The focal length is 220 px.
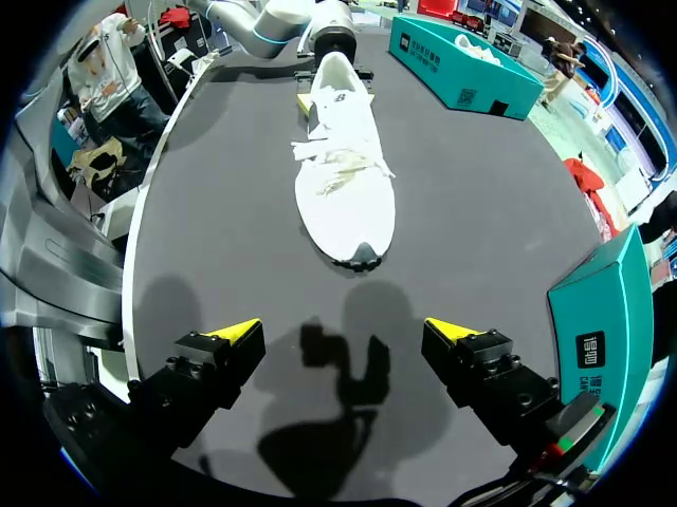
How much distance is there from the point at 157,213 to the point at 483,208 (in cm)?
51.4

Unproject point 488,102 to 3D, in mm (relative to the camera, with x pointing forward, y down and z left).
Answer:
(355, -319, -329)

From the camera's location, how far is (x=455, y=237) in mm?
260

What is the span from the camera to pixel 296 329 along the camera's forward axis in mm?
218

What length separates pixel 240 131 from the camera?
0.337 m

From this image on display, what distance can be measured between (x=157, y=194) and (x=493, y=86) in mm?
698

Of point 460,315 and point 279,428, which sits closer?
point 279,428

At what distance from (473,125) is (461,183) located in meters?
0.191

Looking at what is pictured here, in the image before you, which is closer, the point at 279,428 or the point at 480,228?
the point at 279,428

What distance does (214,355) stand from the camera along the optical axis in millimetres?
60

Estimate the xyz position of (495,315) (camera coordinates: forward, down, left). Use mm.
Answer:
(221, 90, -189)

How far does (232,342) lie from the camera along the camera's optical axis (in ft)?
0.249

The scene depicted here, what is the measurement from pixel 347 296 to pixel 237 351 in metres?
0.163

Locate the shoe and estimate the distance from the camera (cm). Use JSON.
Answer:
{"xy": [345, 180], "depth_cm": 20.4}

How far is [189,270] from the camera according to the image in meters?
0.240

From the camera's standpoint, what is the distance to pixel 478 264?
246mm

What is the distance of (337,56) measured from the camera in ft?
0.760
